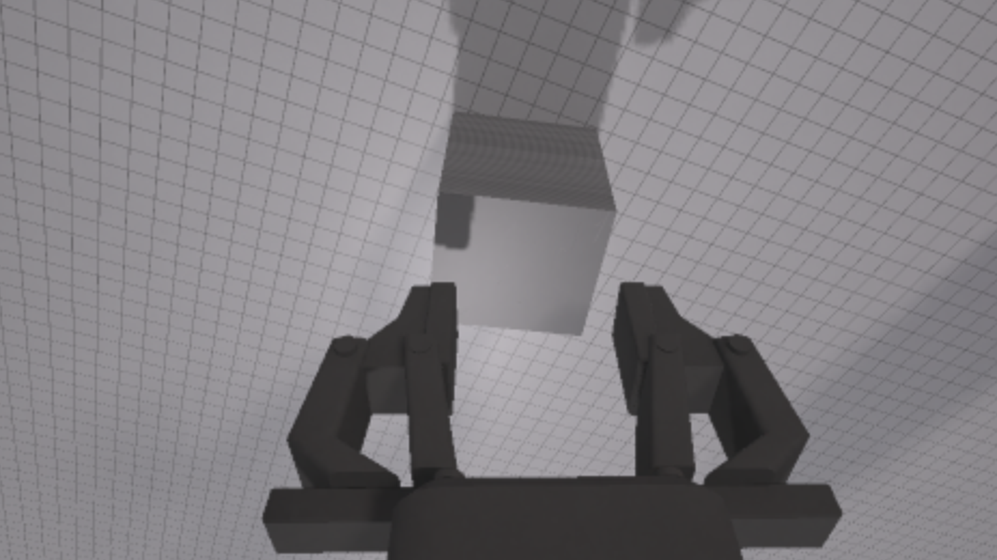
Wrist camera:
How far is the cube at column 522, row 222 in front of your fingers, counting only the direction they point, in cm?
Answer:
1.6 cm
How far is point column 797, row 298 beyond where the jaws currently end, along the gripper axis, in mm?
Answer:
56 mm
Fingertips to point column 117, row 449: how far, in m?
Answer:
0.248 m
